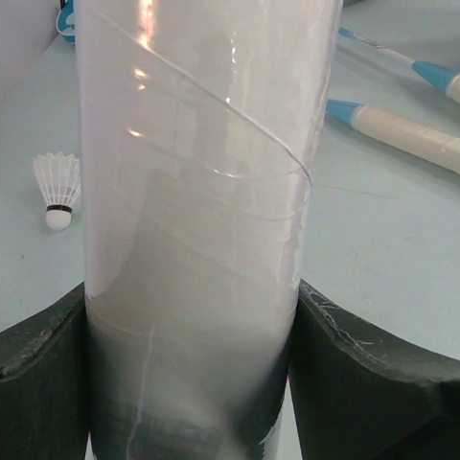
Q: Suppose the white shuttlecock at (57, 179) is pushed on its right side, camera view. Does it slide toward the white tube at (204, 72)?
A: no
Q: If the arm must stay on the far side of the white shuttlecock at (57, 179) from the white tube at (204, 72), which side of the white shuttlecock at (57, 179) should it be on, left or right?
A: left
Q: With depth measured from the camera, does `depth(the white shuttlecock at (57, 179)) < depth(the white tube at (204, 72))` hold?
A: no
Q: Suppose a person claims the white shuttlecock at (57, 179) is farther from the lens than the white tube at (204, 72). Is that person wrong or right?
A: right
